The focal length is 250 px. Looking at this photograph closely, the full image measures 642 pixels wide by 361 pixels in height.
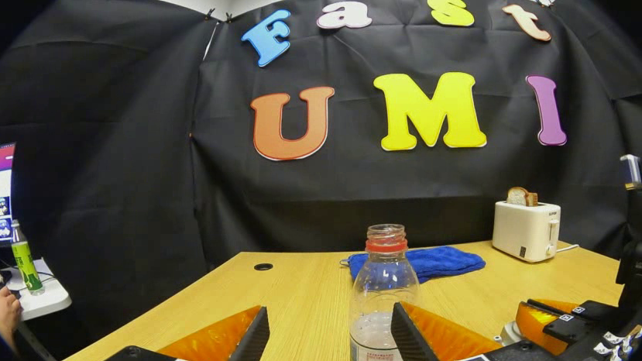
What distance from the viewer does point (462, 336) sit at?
81 mm

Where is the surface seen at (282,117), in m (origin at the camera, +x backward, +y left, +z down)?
(-0.794, 0.130, -0.242)

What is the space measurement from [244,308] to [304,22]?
3.799 ft

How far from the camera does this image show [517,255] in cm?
48.2

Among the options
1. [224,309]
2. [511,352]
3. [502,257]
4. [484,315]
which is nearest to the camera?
[511,352]

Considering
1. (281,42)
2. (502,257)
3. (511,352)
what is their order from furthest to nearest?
(281,42) → (502,257) → (511,352)

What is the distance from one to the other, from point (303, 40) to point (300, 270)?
94.3cm

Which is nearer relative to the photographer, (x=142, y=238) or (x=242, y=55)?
(x=142, y=238)

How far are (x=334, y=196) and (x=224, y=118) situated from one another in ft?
1.63

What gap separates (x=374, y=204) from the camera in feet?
2.36

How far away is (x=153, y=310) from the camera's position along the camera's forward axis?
13.19 inches

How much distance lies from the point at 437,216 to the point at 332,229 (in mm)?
337

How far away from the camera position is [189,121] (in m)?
0.77

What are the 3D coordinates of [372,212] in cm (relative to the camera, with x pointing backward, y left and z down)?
(-72.3, -15.5, 10.9)

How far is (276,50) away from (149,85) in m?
0.51

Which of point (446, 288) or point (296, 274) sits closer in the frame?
point (446, 288)

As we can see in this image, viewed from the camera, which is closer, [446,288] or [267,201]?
[446,288]

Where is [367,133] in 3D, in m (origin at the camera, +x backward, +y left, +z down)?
(-0.743, -0.143, -0.168)

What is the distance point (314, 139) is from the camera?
767 mm

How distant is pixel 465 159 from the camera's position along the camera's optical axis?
690 millimetres

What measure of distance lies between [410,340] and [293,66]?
95.2 cm

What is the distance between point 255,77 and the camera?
0.85 meters

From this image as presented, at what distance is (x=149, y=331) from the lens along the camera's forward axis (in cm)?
26.2
